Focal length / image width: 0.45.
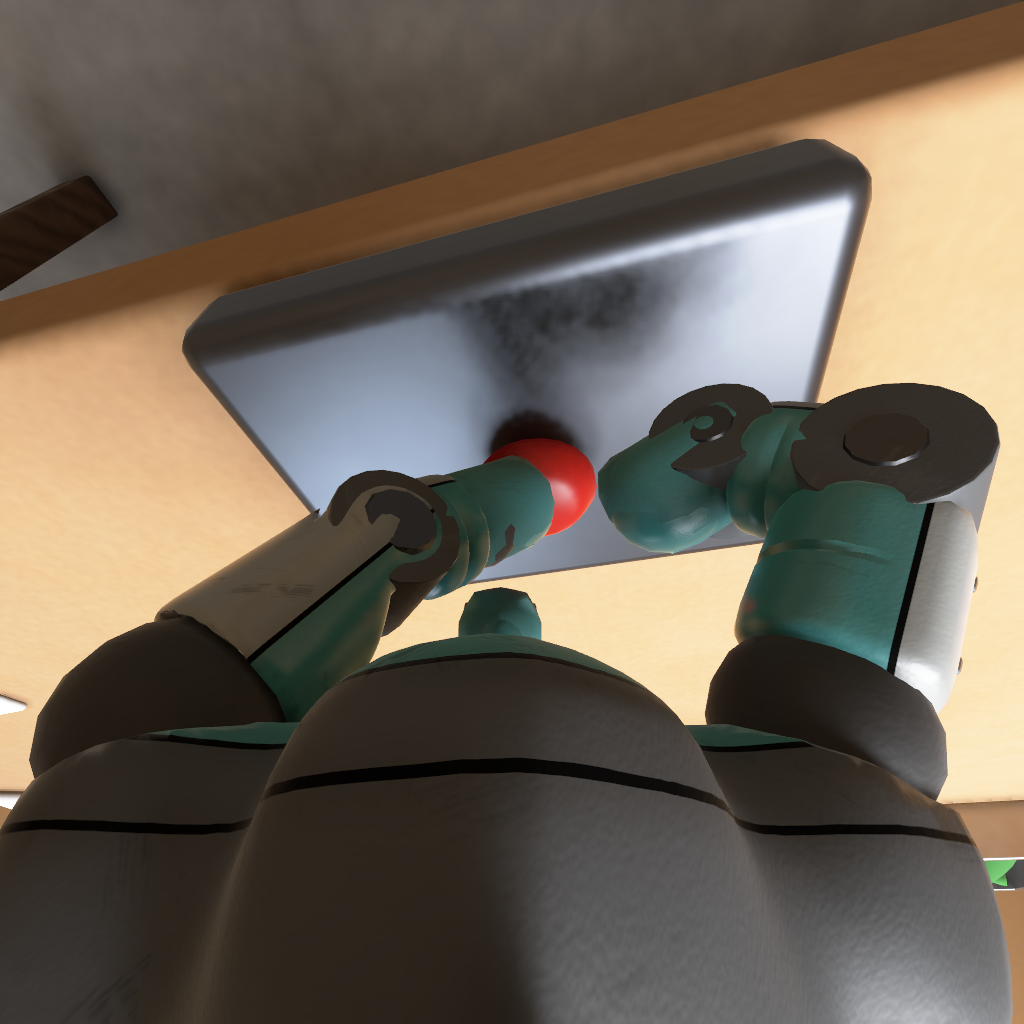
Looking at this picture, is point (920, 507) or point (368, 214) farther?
point (368, 214)

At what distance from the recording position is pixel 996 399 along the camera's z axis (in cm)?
16.7

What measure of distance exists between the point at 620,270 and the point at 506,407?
0.140 feet

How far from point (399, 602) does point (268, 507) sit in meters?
0.151

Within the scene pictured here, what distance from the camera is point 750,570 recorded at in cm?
24.1

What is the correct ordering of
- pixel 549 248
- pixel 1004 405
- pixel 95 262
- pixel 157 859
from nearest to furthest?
pixel 157 859 < pixel 549 248 < pixel 1004 405 < pixel 95 262

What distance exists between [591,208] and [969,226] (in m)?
0.103

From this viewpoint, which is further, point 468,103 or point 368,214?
point 468,103

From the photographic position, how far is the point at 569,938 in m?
0.025

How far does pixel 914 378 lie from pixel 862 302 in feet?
0.130

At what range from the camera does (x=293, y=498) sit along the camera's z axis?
7.93 inches

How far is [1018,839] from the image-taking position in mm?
591

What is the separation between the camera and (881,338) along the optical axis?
150 mm

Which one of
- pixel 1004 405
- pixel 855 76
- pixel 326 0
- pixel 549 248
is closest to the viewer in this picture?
pixel 549 248

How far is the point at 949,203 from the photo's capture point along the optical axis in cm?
12.3

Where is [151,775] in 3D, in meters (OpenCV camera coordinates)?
(-0.032, 0.024, 0.044)

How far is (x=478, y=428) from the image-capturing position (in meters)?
0.135

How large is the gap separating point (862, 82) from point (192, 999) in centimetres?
19.5

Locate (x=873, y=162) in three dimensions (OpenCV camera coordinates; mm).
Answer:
(86, -83, 116)

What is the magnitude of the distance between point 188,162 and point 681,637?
98.7 centimetres

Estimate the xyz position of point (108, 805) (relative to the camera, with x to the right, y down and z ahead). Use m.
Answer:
(-0.034, 0.025, 0.042)

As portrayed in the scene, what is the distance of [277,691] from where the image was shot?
0.058 m

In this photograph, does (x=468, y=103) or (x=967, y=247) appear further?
(x=468, y=103)
